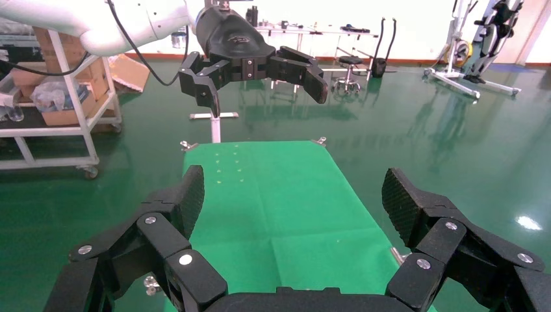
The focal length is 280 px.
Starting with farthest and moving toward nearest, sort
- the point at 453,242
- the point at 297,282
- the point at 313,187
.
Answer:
the point at 313,187 → the point at 297,282 → the point at 453,242

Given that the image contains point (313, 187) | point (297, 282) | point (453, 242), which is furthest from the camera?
point (313, 187)

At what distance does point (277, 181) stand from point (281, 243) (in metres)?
0.296

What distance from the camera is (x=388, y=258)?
775 mm

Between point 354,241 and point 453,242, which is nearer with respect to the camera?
point 453,242

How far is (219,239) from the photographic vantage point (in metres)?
0.842

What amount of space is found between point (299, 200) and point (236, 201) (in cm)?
22.0

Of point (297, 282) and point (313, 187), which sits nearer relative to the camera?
point (297, 282)

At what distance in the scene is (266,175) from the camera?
43.33 inches

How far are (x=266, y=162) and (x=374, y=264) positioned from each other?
1.908 ft

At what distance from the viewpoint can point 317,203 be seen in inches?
37.88

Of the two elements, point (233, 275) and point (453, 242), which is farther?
point (233, 275)

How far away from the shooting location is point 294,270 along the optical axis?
2.456ft

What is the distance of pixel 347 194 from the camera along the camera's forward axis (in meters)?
1.000

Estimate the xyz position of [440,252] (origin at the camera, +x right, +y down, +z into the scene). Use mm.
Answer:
(51, 29, 88)

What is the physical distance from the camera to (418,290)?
0.241 ft

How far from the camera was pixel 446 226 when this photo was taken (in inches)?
3.90

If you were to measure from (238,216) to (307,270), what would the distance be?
29.0 centimetres

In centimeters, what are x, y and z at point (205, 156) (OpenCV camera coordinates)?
(-31.3, -0.9, 122.6)

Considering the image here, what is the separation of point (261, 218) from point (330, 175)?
1.096 feet

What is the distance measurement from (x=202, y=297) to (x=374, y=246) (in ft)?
2.698

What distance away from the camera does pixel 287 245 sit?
2.689 ft

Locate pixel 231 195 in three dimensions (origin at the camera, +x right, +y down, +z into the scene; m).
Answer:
(-0.163, 0.131, 1.007)
